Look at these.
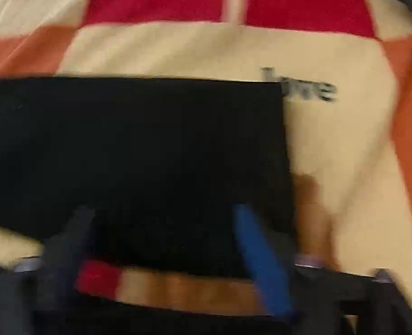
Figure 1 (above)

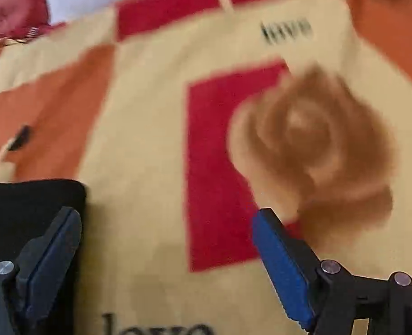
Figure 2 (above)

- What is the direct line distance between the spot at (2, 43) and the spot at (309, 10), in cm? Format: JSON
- {"estimate_cm": 89.3}
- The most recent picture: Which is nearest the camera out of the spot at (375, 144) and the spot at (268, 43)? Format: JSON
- {"estimate": "spot at (375, 144)"}
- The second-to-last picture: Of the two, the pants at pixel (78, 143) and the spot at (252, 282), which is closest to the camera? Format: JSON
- {"estimate": "spot at (252, 282)"}
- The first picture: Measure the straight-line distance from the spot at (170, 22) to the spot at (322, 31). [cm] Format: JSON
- {"estimate_cm": 12.6}
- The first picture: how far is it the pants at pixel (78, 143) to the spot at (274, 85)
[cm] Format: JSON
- {"estimate_cm": 12.3}
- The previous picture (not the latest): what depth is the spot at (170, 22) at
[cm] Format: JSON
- {"estimate_cm": 19.8}
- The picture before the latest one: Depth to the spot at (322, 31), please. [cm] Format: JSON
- {"estimate_cm": 19.5}
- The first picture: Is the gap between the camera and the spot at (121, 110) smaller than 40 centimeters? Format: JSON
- {"estimate": true}
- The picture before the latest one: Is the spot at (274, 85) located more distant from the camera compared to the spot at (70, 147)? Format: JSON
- {"estimate": true}
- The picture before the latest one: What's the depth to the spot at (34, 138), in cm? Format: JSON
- {"estimate_cm": 13.6}
